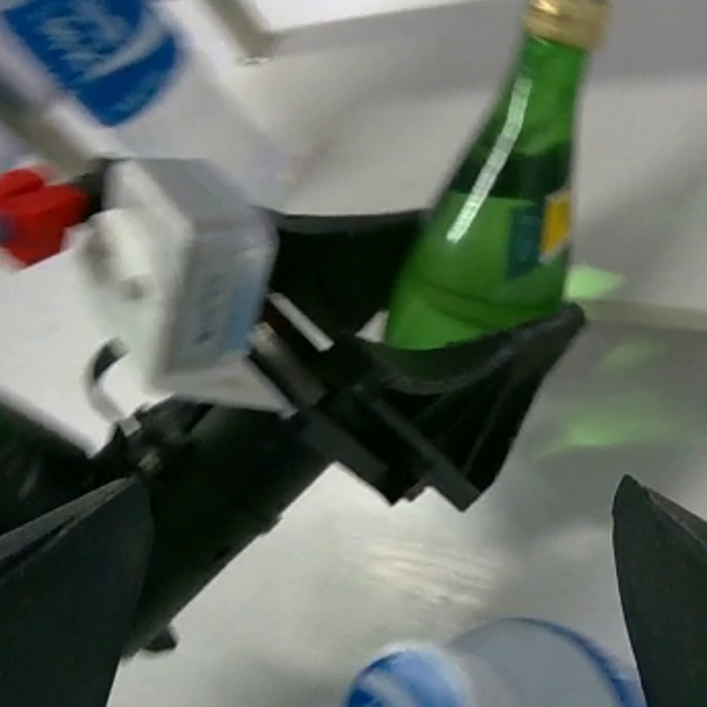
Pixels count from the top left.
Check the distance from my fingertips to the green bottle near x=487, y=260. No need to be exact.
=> 6 inches
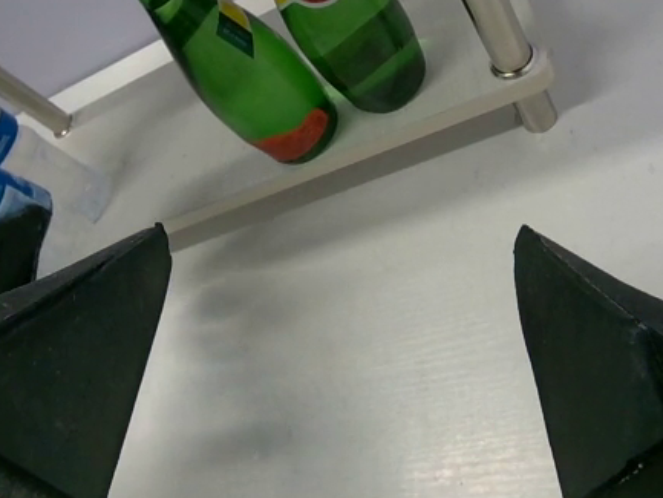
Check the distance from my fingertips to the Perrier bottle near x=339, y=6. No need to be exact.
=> 9 inches
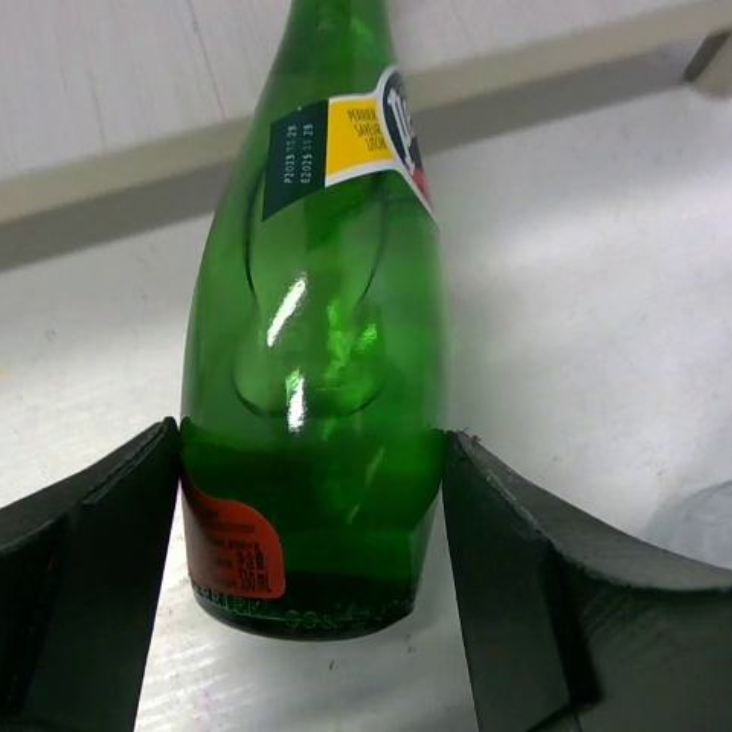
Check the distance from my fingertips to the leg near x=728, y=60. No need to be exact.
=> 9 inches
